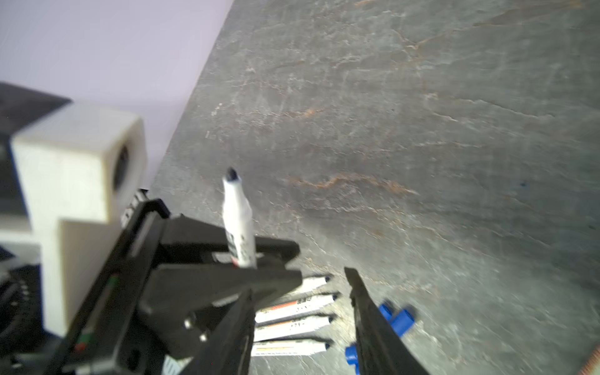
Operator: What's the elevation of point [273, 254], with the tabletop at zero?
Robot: Around 130 millimeters
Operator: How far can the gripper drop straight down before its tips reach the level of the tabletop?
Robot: Around 151 millimeters
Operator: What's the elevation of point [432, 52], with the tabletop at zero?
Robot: Around 0 millimeters
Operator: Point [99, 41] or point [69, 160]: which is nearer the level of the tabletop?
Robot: Point [99, 41]
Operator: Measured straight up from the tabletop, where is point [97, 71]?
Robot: Around 169 millimeters
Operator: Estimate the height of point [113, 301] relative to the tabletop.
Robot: Around 196 millimeters
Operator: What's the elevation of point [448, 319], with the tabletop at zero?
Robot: Around 0 millimeters
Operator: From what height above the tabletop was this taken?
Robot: Around 239 millimeters
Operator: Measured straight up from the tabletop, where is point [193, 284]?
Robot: Around 172 millimeters
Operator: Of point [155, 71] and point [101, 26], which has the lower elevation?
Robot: Point [155, 71]
